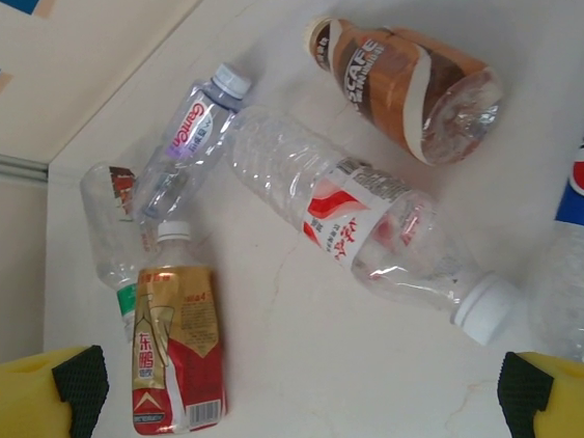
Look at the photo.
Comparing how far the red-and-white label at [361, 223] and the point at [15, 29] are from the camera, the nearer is the red-and-white label at [361, 223].
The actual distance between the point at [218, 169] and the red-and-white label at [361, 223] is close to 23.2 centimetres.
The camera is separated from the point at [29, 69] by 58.1 centimetres.
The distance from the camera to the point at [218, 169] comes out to 41.3 centimetres.
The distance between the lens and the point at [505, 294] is 18.5 centimetres.
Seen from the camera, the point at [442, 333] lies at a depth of 24.2 centimetres.
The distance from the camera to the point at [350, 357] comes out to 28.3 centimetres.
